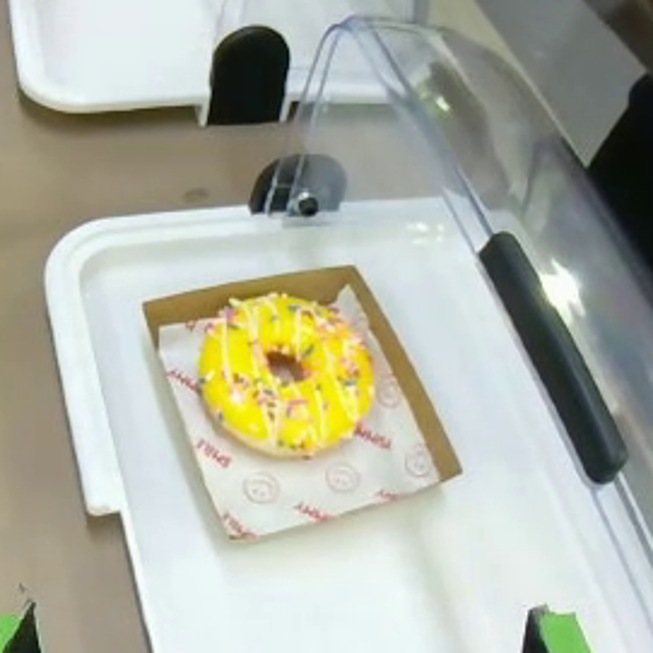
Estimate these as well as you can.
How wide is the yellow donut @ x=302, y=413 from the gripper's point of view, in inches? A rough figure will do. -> 4 in.
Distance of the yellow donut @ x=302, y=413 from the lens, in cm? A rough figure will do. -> 44 cm.
